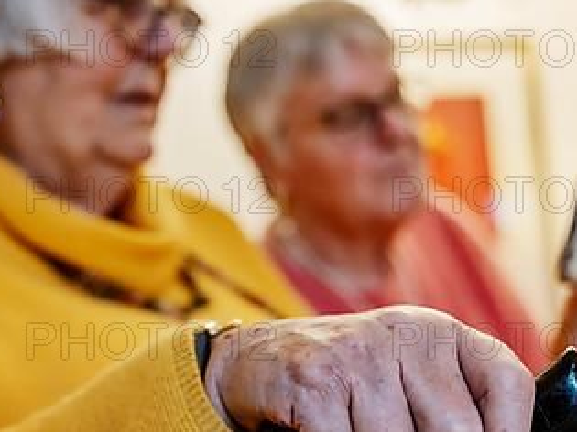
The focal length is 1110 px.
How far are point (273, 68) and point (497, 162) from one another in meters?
1.93

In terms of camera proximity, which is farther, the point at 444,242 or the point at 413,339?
the point at 444,242

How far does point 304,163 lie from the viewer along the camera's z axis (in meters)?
1.05

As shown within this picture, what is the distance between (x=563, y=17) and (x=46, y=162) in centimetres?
244

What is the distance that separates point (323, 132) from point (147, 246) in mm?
350

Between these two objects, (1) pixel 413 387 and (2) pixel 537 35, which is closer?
(1) pixel 413 387

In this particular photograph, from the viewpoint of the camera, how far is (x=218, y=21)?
2704mm

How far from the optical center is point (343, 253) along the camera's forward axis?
1.04 metres

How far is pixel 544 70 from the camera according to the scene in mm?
2916

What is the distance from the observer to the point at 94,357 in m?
0.63

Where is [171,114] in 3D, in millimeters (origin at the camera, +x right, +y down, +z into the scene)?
(-280, -243, 2646)

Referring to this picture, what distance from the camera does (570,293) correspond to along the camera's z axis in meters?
0.80

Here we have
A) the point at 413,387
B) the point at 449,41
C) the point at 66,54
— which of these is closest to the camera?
the point at 413,387

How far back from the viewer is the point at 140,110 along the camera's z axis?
774 mm

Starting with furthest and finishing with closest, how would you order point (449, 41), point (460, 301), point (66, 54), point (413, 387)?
1. point (449, 41)
2. point (460, 301)
3. point (66, 54)
4. point (413, 387)

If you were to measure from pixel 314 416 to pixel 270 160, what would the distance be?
2.31ft

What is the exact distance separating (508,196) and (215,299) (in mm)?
2163

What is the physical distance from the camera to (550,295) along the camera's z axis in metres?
2.60

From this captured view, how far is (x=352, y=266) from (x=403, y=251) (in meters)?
0.07

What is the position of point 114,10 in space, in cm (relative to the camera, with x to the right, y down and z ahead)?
(-12, -14, 75)

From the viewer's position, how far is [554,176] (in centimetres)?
292

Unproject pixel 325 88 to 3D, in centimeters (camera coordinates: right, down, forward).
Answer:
(3, -12, 102)

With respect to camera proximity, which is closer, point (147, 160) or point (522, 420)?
point (522, 420)
